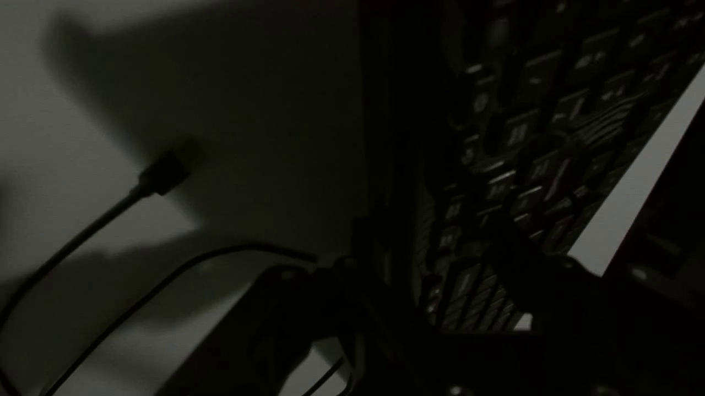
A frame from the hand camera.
Q1. What distance separates the spot at x=538, y=319 from the camera? No need to be exact.
A1. About 0.11 m.

Q2. I'd like the distance from the camera to the spot at x=385, y=346. No need to be exact.
A2. About 0.08 m.

Q3. Distance of the spot at x=598, y=226 from the lens? No need to be exact.
A3. About 0.37 m.

Q4. Does the spot at x=607, y=266 lie farther from the camera than the spot at x=196, y=367? Answer yes or no.
A4. Yes.

Q5. The spot at x=660, y=160: less than 0.2 m from camera? Answer yes or no.
A5. No.

Q6. If I'm looking through this camera, how far away is the spot at x=197, y=355? No need to be exact.
A6. About 0.09 m.

